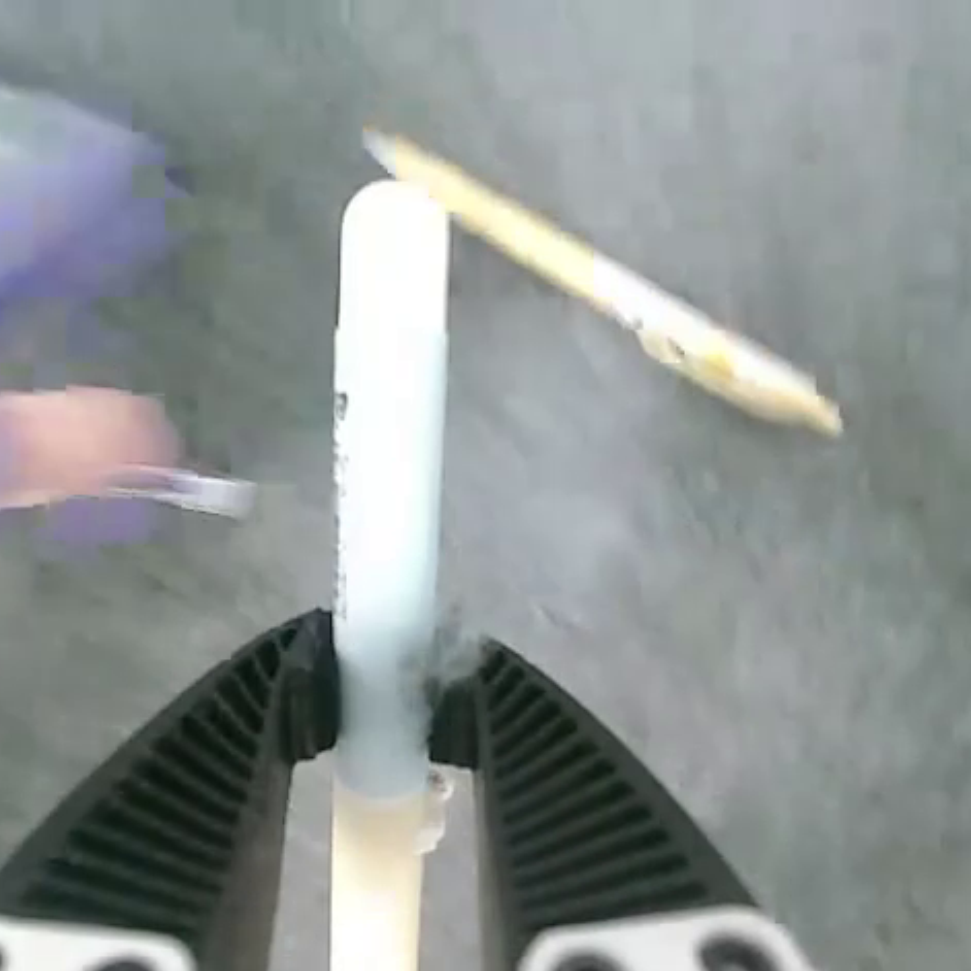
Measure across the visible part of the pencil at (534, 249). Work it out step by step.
Real size ~ 15.6 cm
Endpoints: (367, 151), (842, 432)
Size in pixels = sqrt((842 - 367)**2 + (432 - 151)**2) = 552 px
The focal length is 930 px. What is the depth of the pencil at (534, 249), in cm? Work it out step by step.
Depth = focal length * real size / size in pixels = 930 * 15.6 / 552 = 26.3 cm
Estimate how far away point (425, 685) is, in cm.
12.8
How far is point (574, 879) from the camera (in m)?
0.09
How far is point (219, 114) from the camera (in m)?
0.26
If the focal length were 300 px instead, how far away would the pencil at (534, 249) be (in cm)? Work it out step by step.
Depth = focal length * real size / size in pixels = 300 * 15.6 / 552 = 8.5 cm
